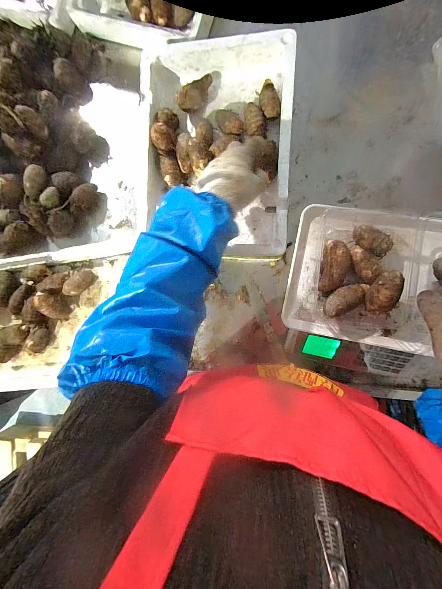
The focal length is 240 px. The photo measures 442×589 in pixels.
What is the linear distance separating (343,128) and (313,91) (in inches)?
3.71

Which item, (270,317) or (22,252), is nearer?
(270,317)

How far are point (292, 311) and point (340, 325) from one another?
3.23 inches

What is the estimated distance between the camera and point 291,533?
5.63 inches

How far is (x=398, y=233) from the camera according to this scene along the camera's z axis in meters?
0.38

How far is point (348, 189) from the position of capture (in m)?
0.47

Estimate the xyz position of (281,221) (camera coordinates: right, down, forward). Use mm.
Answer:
(106, -127, 422)

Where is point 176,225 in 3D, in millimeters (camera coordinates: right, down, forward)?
(-56, -88, 308)

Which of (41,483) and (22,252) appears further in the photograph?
(22,252)

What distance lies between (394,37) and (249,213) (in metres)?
0.40

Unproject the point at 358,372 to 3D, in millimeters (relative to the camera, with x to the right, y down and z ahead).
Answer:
(273, 154, 482)

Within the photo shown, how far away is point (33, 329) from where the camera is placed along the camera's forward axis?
0.55 m

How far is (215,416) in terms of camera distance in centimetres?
21.6

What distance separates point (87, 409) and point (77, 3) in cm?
77.2

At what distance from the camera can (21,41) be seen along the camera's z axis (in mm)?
493

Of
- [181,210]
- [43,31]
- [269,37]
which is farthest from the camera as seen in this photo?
[43,31]

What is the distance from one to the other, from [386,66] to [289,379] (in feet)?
1.92

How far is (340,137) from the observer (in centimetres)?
46.7

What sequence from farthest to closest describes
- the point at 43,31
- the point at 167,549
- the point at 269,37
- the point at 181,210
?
the point at 43,31
the point at 269,37
the point at 181,210
the point at 167,549

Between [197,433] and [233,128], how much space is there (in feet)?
1.64

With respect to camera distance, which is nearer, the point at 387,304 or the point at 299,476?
the point at 299,476

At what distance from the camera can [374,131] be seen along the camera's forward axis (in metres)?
0.46

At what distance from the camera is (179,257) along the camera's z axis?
296 mm
